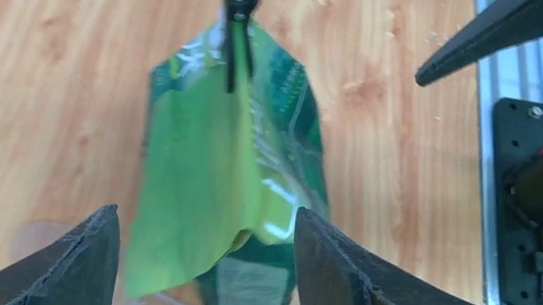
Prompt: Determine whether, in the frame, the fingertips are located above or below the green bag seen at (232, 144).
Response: below

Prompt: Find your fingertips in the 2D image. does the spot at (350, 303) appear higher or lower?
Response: lower

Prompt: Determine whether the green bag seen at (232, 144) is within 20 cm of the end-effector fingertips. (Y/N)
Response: Y

